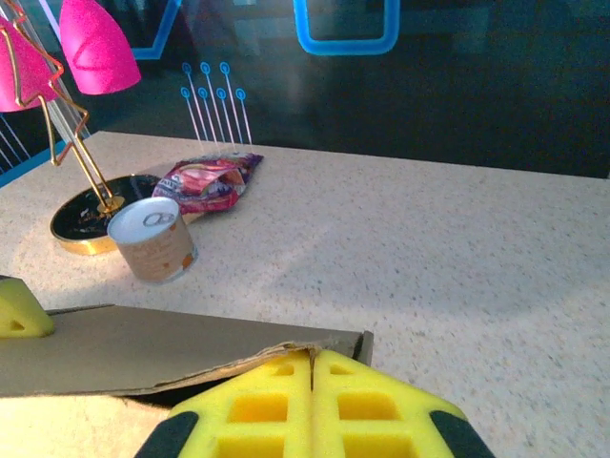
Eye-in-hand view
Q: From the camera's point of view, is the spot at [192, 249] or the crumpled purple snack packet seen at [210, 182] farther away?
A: the crumpled purple snack packet seen at [210, 182]
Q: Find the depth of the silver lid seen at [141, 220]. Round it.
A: 0.39 m
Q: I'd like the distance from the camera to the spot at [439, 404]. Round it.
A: 0.06 m
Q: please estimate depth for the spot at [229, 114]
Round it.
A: 0.61 m
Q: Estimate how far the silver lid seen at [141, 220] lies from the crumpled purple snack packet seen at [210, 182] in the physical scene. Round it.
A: 0.12 m
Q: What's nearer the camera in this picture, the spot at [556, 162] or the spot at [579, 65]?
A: the spot at [579, 65]
